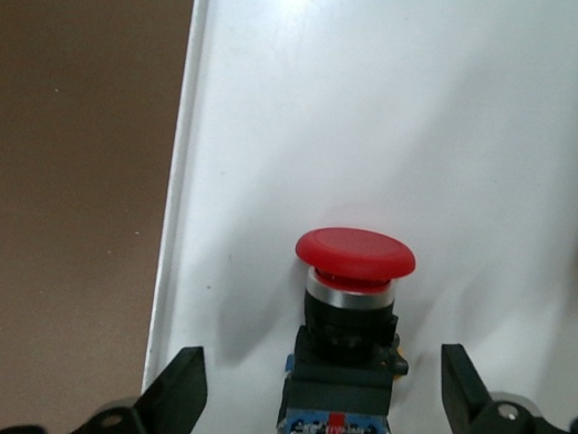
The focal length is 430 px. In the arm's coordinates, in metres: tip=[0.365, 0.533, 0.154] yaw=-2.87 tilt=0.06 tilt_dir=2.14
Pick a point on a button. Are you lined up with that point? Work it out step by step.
Button: pixel (339, 360)
Going straight down, the gripper lands at: (323, 355)
Error right in the picture ≈ 0.006 m
Error up in the picture ≈ 0.015 m
Picture right, in the arm's axes = (cos(yaw), sin(yaw)) = (cos(-2.87), sin(-2.87)) = (-0.963, -0.268)
Picture up, in the arm's axes = (-sin(yaw), cos(yaw)) = (0.268, -0.963)
Move = error right × picture right + error up × picture up = 0.006 × (-0.963, -0.268) + 0.015 × (0.268, -0.963) = (-0.002, -0.016) m
Target = tip + move = (0.365, 0.533) + (-0.002, -0.016) = (0.363, 0.517) m
Length of the move = √((-0.002)² + (-0.016)²) = 0.016 m
Lined up (within 0.02 m)? 0.016 < 0.02, so yes
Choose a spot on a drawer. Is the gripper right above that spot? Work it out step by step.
Drawer: pixel (460, 100)
Going straight down, the gripper lands at: (323, 355)
Error right in the picture ≈ 0.051 m
Error up in the picture ≈ 0.096 m
Picture right, in the arm's axes = (cos(yaw), sin(yaw)) = (cos(-2.87), sin(-2.87)) = (-0.963, -0.268)
Picture up, in the arm's axes = (-sin(yaw), cos(yaw)) = (0.268, -0.963)
Move = error right × picture right + error up × picture up = 0.051 × (-0.963, -0.268) + 0.096 × (0.268, -0.963) = (-0.023, -0.106) m
Target = tip + move = (0.365, 0.533) + (-0.023, -0.106) = (0.342, 0.427) m
Length of the move = √((-0.023)² + (-0.106)²) = 0.108 m
Lined up (within 0.02 m)? 0.108 ≥ 0.02, so no
